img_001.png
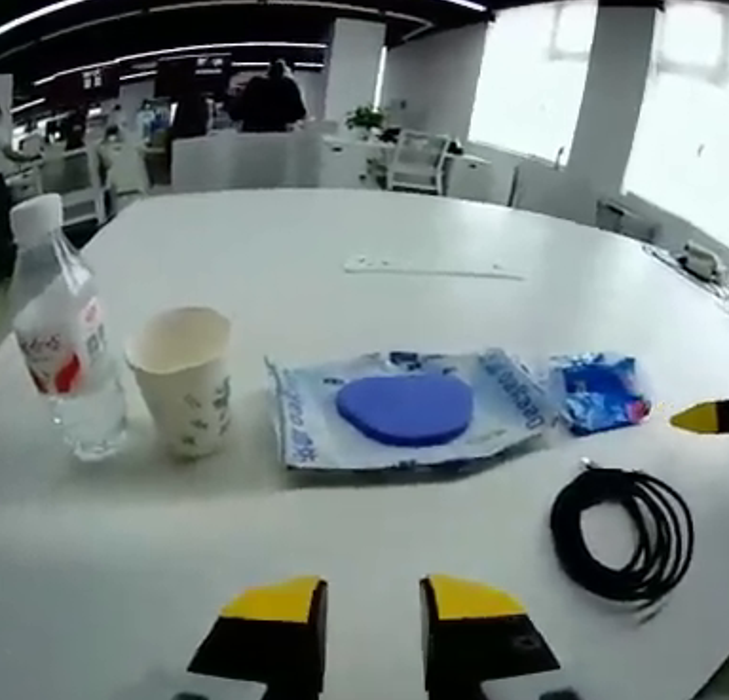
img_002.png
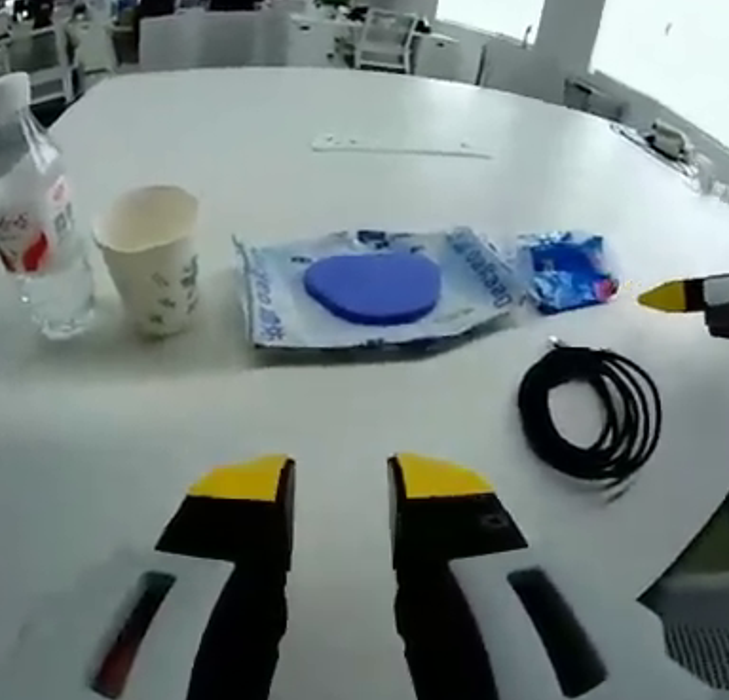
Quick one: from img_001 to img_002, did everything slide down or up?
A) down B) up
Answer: B
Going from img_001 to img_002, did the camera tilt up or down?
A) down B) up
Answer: A
